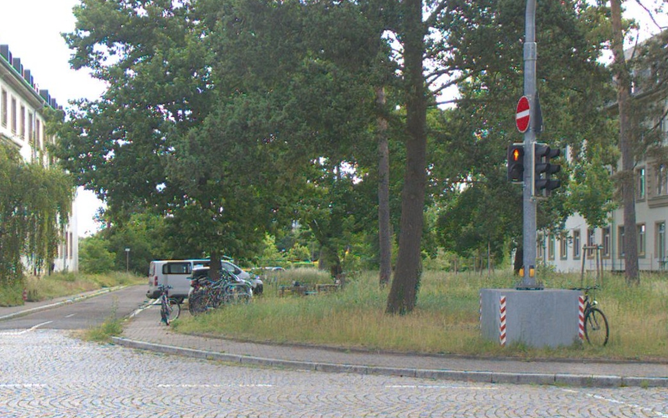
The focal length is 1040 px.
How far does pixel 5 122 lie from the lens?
59453 millimetres

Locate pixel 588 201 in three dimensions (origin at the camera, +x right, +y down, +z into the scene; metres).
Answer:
(8.67, -0.23, 35.84)

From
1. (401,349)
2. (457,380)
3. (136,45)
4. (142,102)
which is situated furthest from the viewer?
(136,45)

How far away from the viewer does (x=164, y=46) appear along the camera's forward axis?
36100 millimetres

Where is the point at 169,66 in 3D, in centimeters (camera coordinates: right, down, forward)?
(-560, -462, 3540)

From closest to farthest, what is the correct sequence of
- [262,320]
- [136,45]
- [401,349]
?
[401,349], [262,320], [136,45]

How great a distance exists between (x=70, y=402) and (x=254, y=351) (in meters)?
7.47

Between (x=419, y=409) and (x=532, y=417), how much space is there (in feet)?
3.90

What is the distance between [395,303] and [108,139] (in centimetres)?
1628

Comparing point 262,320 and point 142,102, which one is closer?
point 262,320

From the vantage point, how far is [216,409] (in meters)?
10.9

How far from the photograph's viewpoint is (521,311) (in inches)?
684

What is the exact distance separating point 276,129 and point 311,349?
14.1 feet

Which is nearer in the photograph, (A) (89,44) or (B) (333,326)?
(B) (333,326)

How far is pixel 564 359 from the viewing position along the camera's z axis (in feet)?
54.9

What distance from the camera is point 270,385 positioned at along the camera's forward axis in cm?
1340

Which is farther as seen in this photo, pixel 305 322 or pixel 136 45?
pixel 136 45

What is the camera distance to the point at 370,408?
11.0 metres

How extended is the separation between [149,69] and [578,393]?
24.5 metres

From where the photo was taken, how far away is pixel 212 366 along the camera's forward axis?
16.5 metres

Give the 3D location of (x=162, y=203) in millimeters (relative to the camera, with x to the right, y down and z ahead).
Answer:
(-6387, -200, 38439)

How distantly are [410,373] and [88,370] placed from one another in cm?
496

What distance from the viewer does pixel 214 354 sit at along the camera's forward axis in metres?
18.5
